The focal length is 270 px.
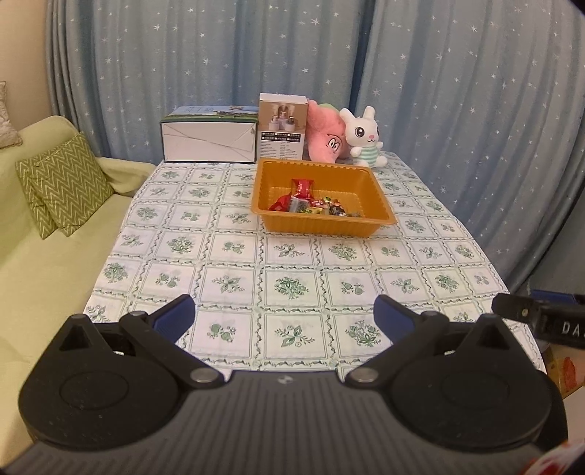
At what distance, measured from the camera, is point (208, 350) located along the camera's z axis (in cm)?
32.6

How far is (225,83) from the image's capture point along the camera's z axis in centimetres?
92.6

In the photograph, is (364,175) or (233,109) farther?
(233,109)

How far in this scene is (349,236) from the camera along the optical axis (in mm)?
532

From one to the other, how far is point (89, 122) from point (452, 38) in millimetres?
1679

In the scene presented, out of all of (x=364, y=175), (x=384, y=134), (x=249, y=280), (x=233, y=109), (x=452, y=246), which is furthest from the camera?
(x=384, y=134)

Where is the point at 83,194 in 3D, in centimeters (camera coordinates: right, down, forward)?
(-89.9, -16.6, 97.1)

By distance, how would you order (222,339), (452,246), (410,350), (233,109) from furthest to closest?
(233,109)
(452,246)
(222,339)
(410,350)

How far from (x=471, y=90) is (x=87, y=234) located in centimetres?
163.0

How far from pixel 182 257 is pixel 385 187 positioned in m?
0.544

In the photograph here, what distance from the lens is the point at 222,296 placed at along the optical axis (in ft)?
1.304

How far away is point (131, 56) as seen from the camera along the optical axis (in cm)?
89.1

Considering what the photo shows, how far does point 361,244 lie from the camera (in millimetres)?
519

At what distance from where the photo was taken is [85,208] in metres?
0.980

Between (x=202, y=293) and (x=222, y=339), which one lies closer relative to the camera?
(x=222, y=339)

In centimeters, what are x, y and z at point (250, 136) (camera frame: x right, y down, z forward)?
(-9.2, -25.3, 69.7)

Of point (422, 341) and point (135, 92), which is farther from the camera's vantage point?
point (135, 92)

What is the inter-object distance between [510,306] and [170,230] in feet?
1.753

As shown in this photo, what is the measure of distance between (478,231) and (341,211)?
103.9 cm

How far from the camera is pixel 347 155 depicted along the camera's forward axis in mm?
812

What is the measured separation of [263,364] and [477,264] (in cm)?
49.2

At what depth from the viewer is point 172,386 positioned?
0.053 metres

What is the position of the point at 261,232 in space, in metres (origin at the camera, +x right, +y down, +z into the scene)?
(-0.045, 0.003, 0.522)
